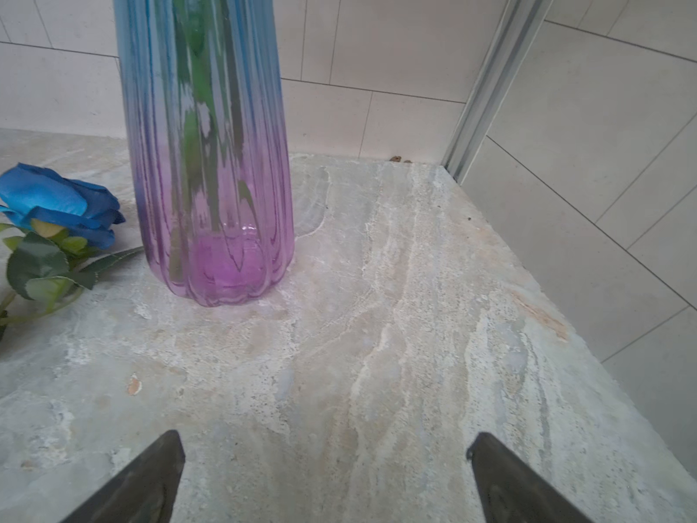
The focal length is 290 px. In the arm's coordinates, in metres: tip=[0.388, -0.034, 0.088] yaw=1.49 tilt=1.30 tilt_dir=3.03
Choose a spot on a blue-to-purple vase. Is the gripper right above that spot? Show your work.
Blue-to-purple vase: at (210, 181)
Where the gripper would land: (309, 500)
Gap right in the picture ≈ -0.072 m
Gap up in the picture ≈ 0.118 m
Picture right, in the arm's axes = (cos(yaw), sin(yaw)) = (cos(1.49), sin(1.49)) = (0.081, 0.997)
Picture up, in the arm's axes = (-sin(yaw), cos(yaw)) = (-0.997, 0.081)
Move = gap right * picture right + gap up * picture up = -0.072 * (0.081, 0.997) + 0.118 * (-0.997, 0.081) = (-0.123, -0.062) m
Goal = tip + move = (0.388, -0.034) + (-0.123, -0.062) = (0.265, -0.096) m
Distance to move = sqrt((-0.123)^2 + (-0.062)^2) = 0.138 m
Lined up (within 0.02 m)? 0.138 >= 0.02, so no
